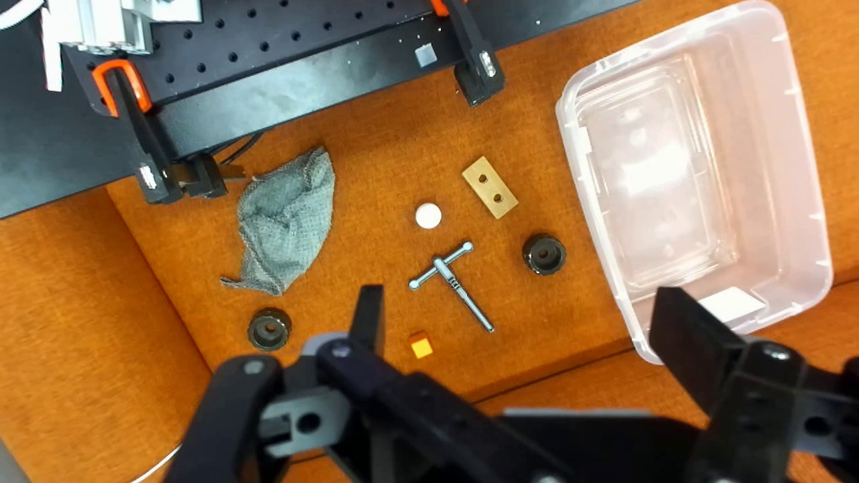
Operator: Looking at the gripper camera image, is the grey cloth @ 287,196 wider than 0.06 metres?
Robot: Yes
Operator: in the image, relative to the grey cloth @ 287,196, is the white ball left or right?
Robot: Right
